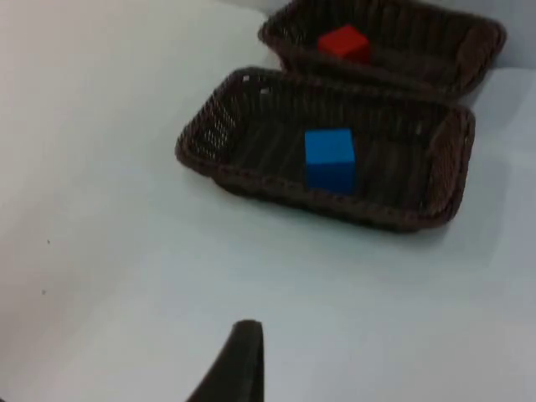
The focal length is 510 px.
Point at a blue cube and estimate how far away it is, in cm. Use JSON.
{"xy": [330, 157], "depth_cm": 52.1}
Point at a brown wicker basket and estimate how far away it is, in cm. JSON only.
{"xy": [243, 141], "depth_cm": 61.8}
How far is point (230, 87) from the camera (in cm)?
62.0
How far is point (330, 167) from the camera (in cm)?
52.0
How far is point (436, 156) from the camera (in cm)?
57.7
